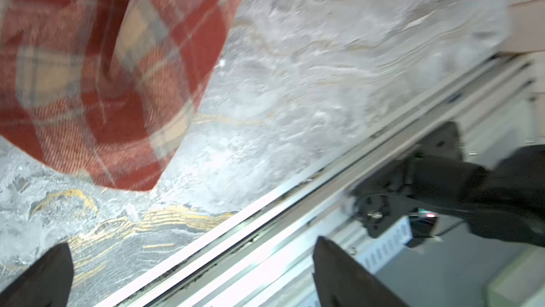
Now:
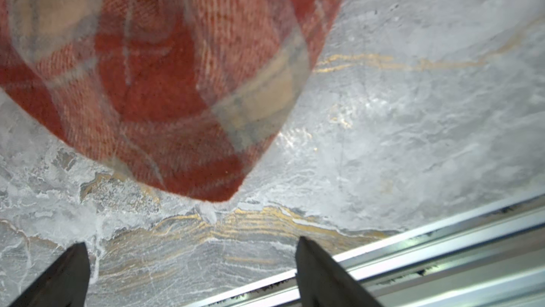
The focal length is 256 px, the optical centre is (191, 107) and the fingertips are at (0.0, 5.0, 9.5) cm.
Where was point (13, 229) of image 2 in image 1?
out of view
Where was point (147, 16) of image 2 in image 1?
[103, 81]
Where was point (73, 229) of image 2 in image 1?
[17, 245]
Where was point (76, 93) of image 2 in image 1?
[61, 128]
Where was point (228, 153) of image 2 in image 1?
[153, 161]
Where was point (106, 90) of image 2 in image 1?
[90, 126]
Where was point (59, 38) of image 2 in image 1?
[53, 94]
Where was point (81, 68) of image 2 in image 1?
[71, 113]
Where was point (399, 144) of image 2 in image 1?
[234, 161]
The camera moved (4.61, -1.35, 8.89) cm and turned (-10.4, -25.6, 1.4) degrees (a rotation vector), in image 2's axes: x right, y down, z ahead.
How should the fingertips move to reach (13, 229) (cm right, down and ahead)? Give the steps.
Same point in image 1: out of view, so can't triangulate
Depth by eye ≈ 17.7 cm
Right of the camera ≈ -12.3 cm
Down from the camera ≈ 7.8 cm
From the fingertips = (right, down, depth) - fingertips = (-12.3, 7.8, 17.7) - (0.0, 5.0, 9.5) = (-12.3, 2.8, 8.2) cm
Between the fingers? no
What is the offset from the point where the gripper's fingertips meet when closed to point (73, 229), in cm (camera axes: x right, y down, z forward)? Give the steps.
Same point in image 1: (17, 245)
Lens distortion: small
Corrected for the turn = (17, 245) rotated by (10.4, 25.6, -1.4) degrees = (161, 175)
Disparity in x = 161 - 73 = 88 px
Pixels from centre = 161 - 191 = -30 px
Depth = (focal length · move right - pixels from centre · move ahead) / disparity = (256 · 4.61 - (-30) · 8.89) / 88 = (1180.16 - (-266.7)) / 88 = 1446.86 / 88 = 16.4 cm
Right of the camera ≈ -7.6 cm
Down from the camera ≈ 7.3 cm
From the fingertips = (right, down, depth) - fingertips = (-7.6, 7.3, 16.4) - (0.0, 5.0, 9.5) = (-7.6, 2.3, 6.9) cm
Between the fingers? no
